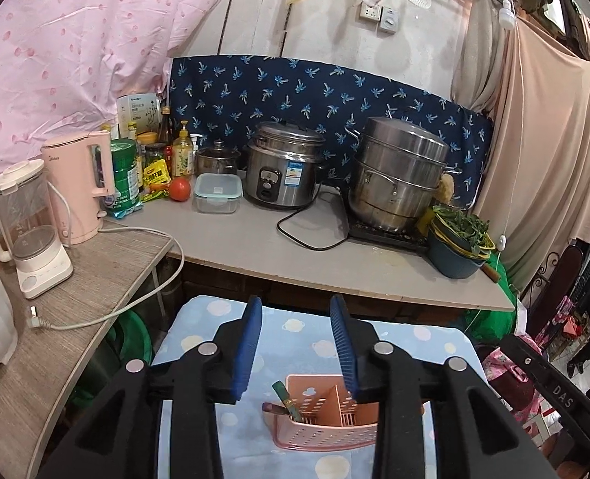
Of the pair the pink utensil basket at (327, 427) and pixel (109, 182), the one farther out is pixel (109, 182).
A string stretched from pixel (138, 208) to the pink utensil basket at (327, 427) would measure 738 mm.
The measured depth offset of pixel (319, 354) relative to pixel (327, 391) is 164 mm.
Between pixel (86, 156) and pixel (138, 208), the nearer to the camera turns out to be pixel (86, 156).
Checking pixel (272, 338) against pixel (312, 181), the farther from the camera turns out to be pixel (312, 181).
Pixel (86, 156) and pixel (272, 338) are 560 mm apart.
